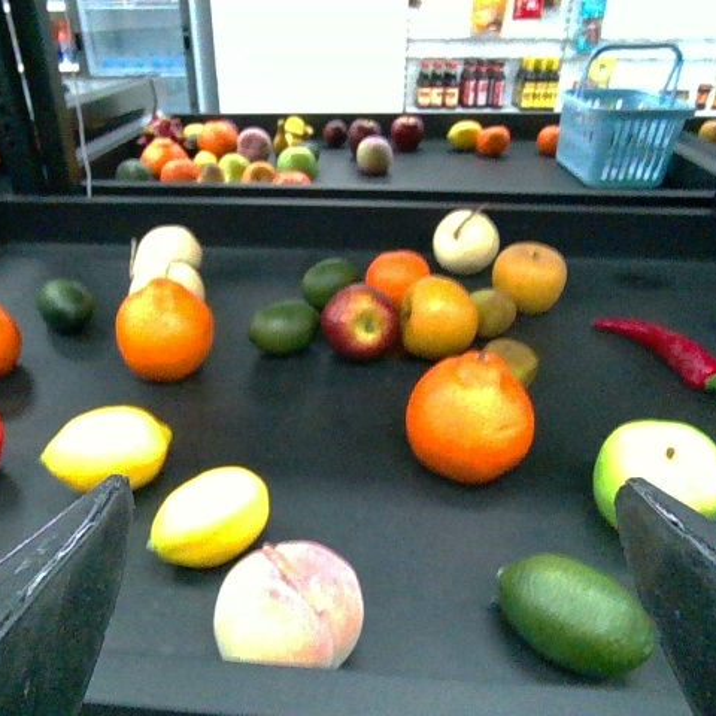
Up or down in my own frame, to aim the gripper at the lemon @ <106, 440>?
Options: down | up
down
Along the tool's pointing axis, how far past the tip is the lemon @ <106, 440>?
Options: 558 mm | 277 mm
277 mm
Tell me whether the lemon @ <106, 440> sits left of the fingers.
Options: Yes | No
Yes
